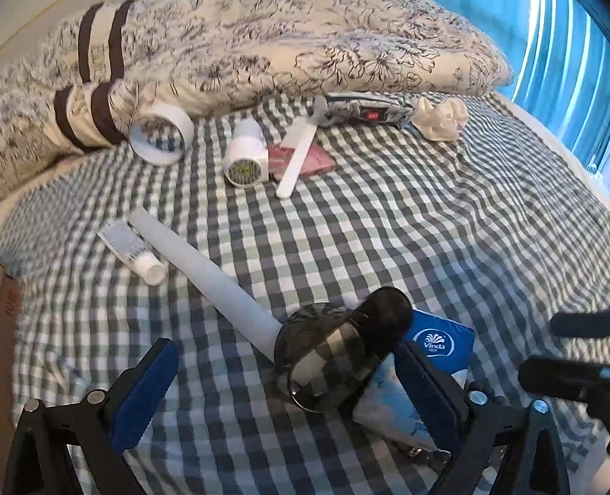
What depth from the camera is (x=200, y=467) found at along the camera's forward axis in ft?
0.317

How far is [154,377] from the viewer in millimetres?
75

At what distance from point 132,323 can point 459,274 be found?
0.242 meters

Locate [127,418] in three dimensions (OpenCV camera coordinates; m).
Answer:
(-0.052, 0.051, 0.053)

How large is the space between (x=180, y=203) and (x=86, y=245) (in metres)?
0.108

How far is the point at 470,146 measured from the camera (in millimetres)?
292

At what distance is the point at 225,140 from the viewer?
0.972 ft

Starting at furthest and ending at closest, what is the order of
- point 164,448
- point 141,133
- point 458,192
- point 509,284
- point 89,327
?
point 141,133 > point 458,192 > point 509,284 > point 89,327 > point 164,448

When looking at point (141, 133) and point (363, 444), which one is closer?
point (363, 444)

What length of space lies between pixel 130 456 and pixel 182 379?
0.064 meters

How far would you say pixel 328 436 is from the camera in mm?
112

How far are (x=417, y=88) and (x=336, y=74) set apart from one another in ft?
0.565

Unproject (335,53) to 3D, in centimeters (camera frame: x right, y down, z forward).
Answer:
(5.6, -31.6, 34.3)

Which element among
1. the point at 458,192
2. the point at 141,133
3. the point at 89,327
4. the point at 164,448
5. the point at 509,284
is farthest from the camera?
the point at 141,133

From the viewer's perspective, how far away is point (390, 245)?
192 mm

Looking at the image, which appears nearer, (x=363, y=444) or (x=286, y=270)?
(x=363, y=444)

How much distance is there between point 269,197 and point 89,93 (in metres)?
0.372

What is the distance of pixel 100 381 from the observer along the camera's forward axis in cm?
12.2

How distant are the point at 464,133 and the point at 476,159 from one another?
5.9 cm

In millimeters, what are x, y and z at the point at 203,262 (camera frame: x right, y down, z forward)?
(-71, 10, 177)

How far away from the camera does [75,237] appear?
0.199m

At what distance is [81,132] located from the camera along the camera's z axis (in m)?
0.281

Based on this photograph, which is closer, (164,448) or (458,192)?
(164,448)
